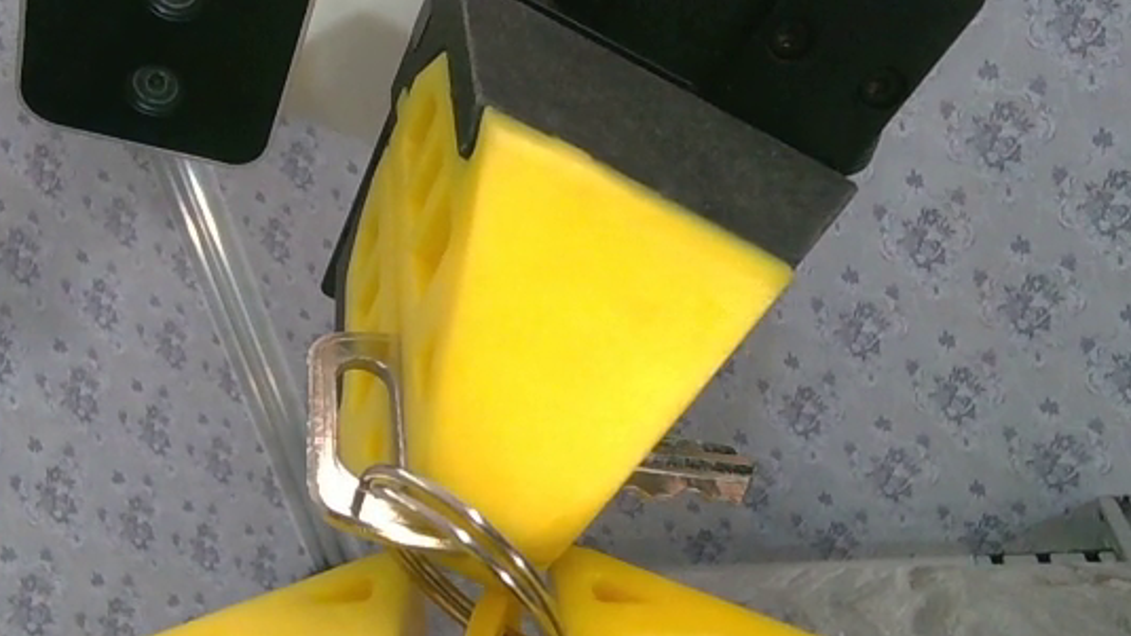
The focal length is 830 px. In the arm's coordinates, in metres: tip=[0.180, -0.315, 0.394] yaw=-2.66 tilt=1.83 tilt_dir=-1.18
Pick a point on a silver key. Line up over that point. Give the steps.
Silver key: pixel (335, 421)
Spot straight below the gripper: (480, 596)
Gap right in the picture ≈ -0.006 m
Gap up in the picture ≈ -0.011 m, after correcting for the viewing angle (in raw pixels, the point is above the landing spot)
Picture right, in the arm's axes = (cos(yaw), sin(yaw)) = (cos(-2.66), sin(-2.66)) = (-0.886, -0.463)
Picture up, in the arm's axes = (-sin(yaw), cos(yaw)) = (0.463, -0.886)
Move = gap right * picture right + gap up * picture up = -0.006 * (-0.886, -0.463) + (-0.011) * (0.463, -0.886) = (0.000, 0.013) m
New position = tip + move = (0.180, -0.315) + (0.000, 0.013) = (0.180, -0.302) m
Length of the move = sqrt(0.000^2 + 0.013^2) = 0.013 m
Lined up before the move (within 0.02 m)? 0.013 < 0.02, so yes
